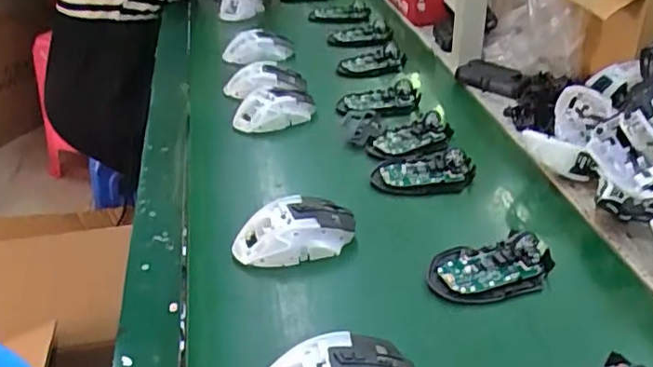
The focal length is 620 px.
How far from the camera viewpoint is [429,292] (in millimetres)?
533

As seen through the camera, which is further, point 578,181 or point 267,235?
point 578,181

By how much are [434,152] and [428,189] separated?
0.223 ft

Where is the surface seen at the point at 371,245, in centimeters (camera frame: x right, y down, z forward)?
(4.2, 5.7, 56.6)

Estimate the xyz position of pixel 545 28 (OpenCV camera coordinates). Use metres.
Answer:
(0.292, -0.206, 0.820)

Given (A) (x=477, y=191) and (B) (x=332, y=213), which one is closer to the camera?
(B) (x=332, y=213)

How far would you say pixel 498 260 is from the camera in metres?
0.544

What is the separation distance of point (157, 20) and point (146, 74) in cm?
9.4

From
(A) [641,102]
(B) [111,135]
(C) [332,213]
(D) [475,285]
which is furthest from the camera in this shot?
(B) [111,135]

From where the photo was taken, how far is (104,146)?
1337 millimetres

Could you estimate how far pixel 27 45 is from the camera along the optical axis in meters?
1.841

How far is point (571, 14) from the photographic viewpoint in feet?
2.631

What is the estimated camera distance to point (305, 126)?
0.784 m

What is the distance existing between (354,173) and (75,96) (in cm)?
84.5

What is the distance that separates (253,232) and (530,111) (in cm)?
42.0

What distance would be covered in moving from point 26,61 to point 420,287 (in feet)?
5.746

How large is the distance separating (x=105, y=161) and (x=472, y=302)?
3.304ft

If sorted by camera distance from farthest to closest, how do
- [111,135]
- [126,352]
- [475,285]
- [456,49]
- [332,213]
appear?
[111,135], [456,49], [332,213], [475,285], [126,352]

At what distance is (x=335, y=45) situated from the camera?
0.991m

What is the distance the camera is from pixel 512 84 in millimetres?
852

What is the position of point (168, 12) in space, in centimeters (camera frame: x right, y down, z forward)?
(-27.6, -29.9, 111.0)

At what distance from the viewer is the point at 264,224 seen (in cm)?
57.0
